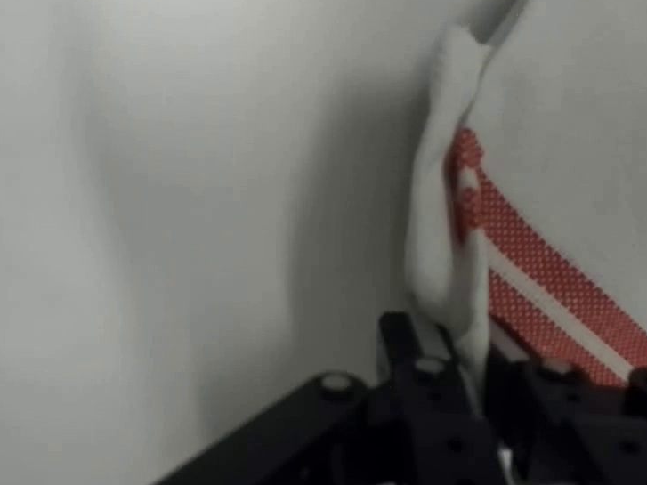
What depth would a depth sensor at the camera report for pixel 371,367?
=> 195 mm
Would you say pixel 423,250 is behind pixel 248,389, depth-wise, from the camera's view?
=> no
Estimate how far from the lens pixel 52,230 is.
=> 184 mm
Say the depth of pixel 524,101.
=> 166 mm
